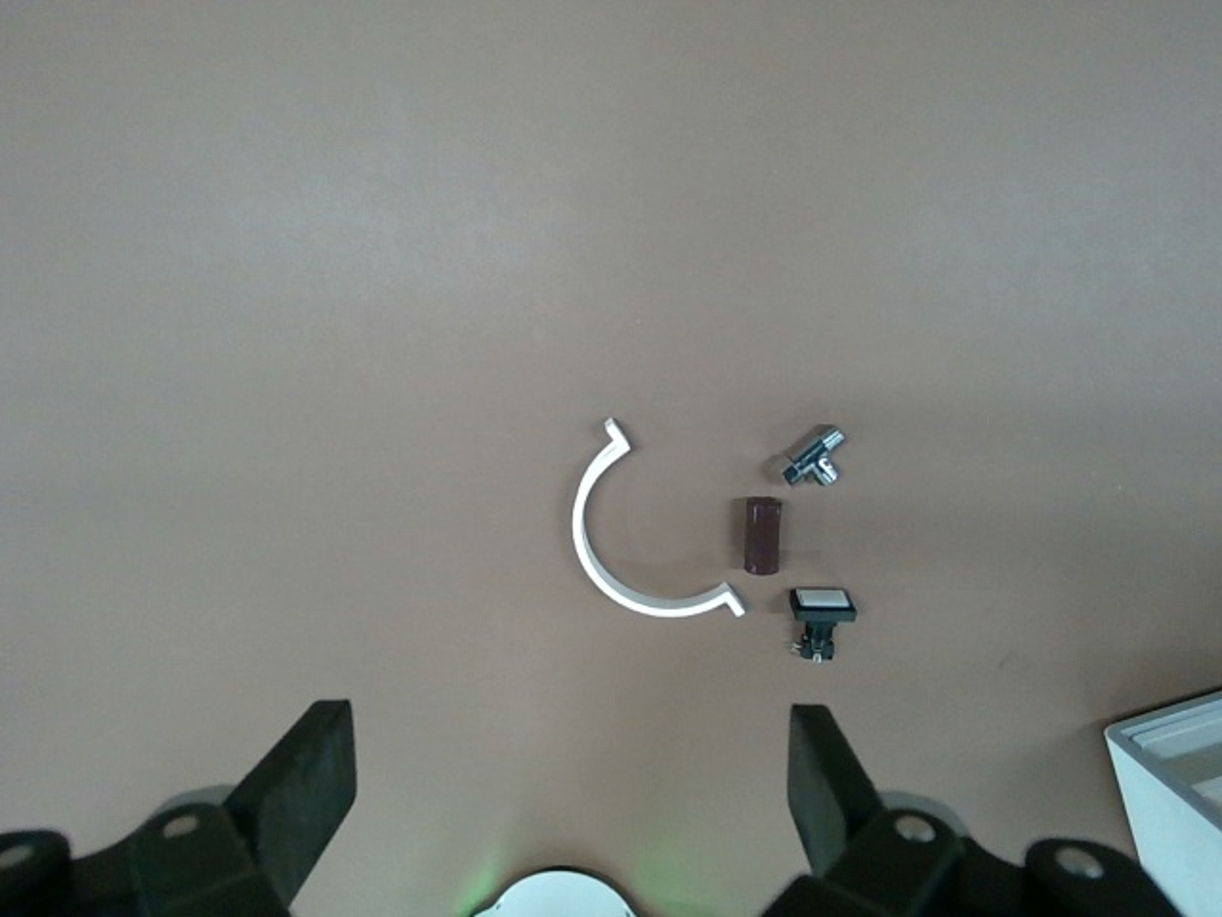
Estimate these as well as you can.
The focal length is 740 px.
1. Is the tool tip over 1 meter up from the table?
Nope.
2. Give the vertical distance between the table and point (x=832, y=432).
It's 0.015 meters up.
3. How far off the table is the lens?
The camera is at 0.611 meters.
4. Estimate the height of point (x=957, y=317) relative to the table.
Its height is 0.000 meters.
